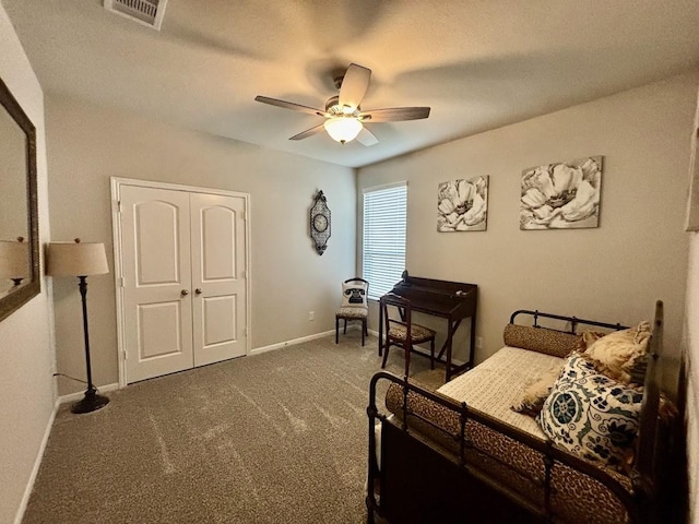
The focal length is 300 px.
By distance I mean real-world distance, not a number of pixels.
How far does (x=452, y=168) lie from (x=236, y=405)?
3.39 m

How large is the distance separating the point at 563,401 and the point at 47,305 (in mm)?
3582

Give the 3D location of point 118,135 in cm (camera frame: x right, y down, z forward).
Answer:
(-220, -120, 286)

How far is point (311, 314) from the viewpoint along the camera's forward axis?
4.46m

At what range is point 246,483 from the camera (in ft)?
6.00

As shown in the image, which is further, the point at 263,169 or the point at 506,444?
the point at 263,169

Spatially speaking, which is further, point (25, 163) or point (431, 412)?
point (25, 163)

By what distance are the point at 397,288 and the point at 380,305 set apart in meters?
0.33

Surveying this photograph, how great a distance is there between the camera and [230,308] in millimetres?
3711

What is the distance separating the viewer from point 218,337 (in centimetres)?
363

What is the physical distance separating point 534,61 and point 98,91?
331 centimetres

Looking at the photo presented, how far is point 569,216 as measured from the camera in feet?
8.69

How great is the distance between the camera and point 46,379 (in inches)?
91.1

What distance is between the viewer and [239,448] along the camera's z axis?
213 cm

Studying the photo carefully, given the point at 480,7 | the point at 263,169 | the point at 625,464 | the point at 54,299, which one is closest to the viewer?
the point at 625,464

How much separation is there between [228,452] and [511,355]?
89.4 inches

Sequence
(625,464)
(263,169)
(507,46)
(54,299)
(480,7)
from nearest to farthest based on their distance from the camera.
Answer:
(625,464) → (480,7) → (507,46) → (54,299) → (263,169)

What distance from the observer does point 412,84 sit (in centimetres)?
229

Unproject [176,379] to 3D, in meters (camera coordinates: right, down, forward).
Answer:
(-1.83, 1.24, 3.18)

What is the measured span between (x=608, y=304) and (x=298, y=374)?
2965 mm

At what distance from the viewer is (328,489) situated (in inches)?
70.1

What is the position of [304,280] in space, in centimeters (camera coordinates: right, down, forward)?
(-66, 26, 435)

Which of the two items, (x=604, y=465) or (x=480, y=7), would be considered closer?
(x=604, y=465)
